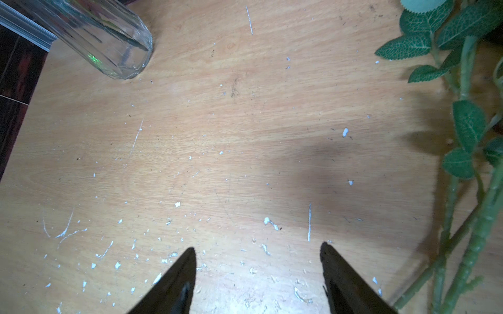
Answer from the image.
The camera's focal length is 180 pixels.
Query: Would a move to the left bring the gripper in line with the long green stem located at (442, 270)? (yes/no)
Result: No.
Query: How much more must the gripper move forward for its fingers to be level with the long green stem located at (442, 270) in mm? Digits only.
Result: 16
Query: To aim the TCP right at the long green stem located at (442, 270), is that up or down in the image?
Result: down
